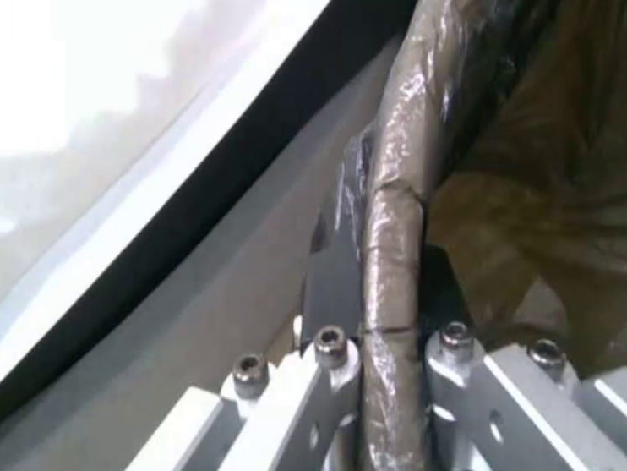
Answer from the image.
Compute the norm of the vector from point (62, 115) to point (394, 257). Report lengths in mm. 248 millimeters
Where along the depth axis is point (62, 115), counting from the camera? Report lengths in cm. 26.4 centimeters
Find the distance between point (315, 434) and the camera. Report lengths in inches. 3.5 inches
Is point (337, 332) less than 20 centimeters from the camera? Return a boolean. True
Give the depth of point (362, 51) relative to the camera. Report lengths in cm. 33.4 centimeters
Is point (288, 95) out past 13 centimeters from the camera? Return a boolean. True
